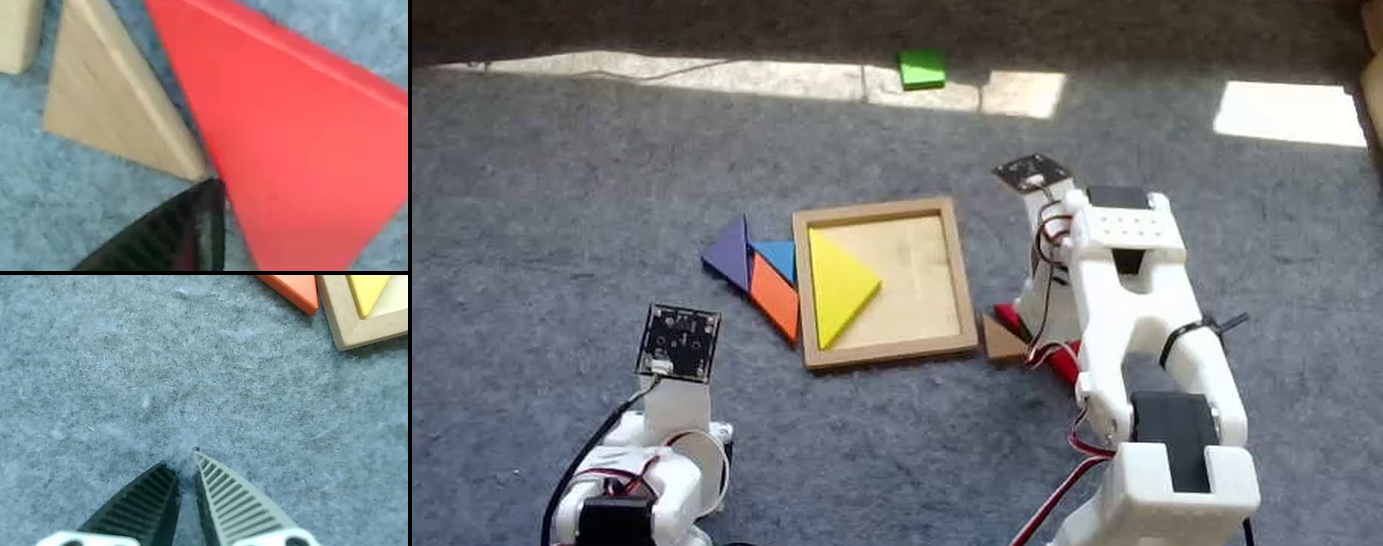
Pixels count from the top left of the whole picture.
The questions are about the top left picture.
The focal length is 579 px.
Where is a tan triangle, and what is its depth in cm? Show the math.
Pixel: (111, 96)
Opposite edges: (47, 130), (148, 66)
Size in the image = sqrt((148 - 47)**2 + (130 - 66)**2) = 120 px
Real size ~ 2.5 cm
Depth = focal length * real size / size in the image = 579 * 2.5 / 120 = 12.1 cm
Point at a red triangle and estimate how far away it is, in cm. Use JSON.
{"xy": [305, 153], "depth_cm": 11.2}
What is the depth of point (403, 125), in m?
0.11
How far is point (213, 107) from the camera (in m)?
0.11
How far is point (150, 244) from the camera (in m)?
0.10
